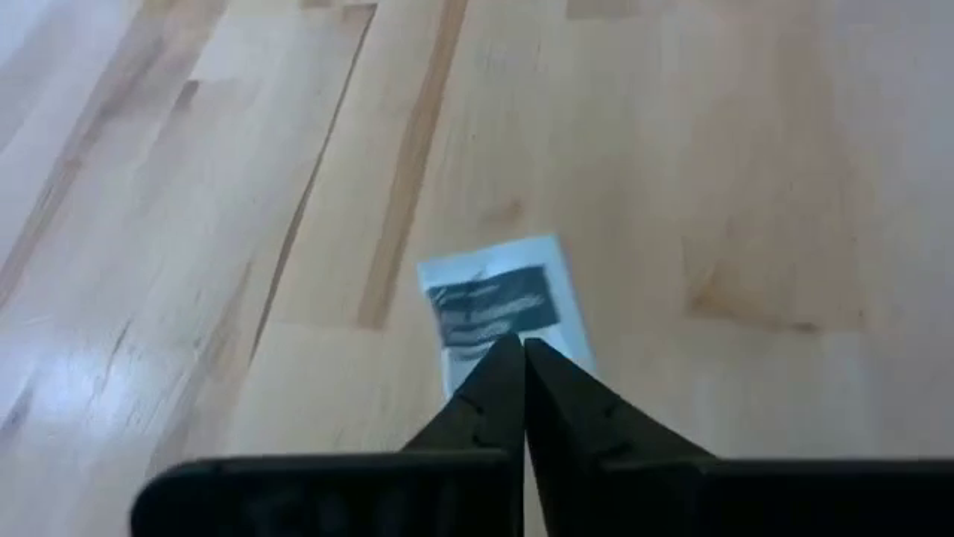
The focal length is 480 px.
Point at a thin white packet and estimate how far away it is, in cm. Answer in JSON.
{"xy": [498, 290], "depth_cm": 14.9}
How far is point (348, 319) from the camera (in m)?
0.15
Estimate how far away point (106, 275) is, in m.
0.18
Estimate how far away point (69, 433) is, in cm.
15.8
